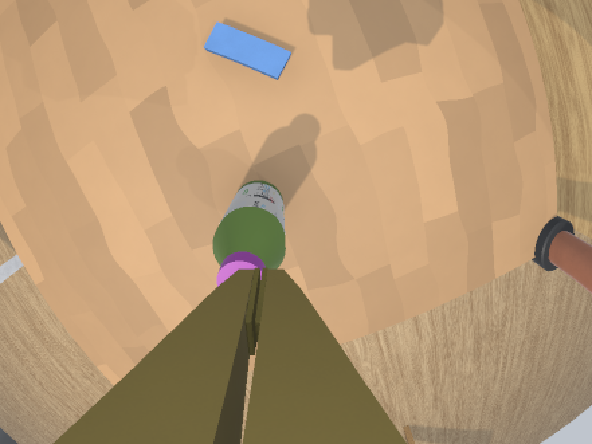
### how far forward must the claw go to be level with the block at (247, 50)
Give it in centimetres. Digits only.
21.1

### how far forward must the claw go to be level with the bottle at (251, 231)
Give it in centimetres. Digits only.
9.2

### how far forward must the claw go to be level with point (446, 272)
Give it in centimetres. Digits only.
22.8

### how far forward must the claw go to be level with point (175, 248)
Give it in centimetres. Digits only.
21.9

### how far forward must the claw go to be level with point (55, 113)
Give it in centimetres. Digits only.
22.2

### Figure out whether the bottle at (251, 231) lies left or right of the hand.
left

